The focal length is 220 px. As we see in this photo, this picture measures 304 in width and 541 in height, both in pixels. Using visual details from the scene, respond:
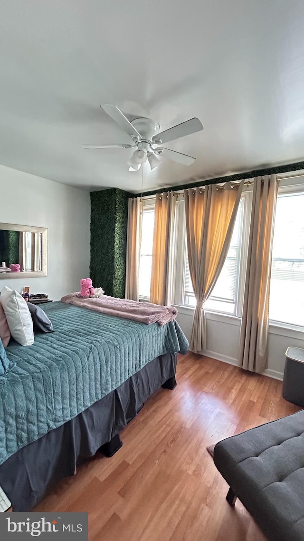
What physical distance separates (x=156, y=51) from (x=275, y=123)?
1164 millimetres

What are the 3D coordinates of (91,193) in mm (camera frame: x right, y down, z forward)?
(-1180, -1506, 4246)

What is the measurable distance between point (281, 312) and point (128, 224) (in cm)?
293

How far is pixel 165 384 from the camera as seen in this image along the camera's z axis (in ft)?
8.17

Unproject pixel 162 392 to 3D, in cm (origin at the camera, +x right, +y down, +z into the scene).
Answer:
(11, 135, 239)

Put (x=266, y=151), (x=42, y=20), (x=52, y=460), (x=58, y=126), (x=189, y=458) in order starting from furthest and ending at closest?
(x=266, y=151)
(x=58, y=126)
(x=189, y=458)
(x=52, y=460)
(x=42, y=20)

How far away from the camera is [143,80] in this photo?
141 centimetres

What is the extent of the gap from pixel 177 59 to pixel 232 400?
9.47 ft

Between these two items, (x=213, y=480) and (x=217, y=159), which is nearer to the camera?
(x=213, y=480)

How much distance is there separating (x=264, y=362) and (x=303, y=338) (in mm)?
560

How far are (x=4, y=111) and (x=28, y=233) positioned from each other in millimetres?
1874

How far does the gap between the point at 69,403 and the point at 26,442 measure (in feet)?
0.86

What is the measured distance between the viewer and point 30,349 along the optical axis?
1.51 m

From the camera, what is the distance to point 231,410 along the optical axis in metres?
2.14

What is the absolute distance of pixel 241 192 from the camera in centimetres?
286

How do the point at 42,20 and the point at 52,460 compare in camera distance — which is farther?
the point at 52,460

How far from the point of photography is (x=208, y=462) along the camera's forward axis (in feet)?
5.19

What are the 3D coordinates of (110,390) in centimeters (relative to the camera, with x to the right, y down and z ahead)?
(-31, 89, 162)

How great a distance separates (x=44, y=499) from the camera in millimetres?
1294

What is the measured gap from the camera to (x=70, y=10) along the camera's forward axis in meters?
1.03

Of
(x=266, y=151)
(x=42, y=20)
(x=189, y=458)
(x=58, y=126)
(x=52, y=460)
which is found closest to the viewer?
(x=42, y=20)

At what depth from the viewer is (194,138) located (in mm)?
2051

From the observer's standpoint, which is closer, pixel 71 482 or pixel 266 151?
pixel 71 482
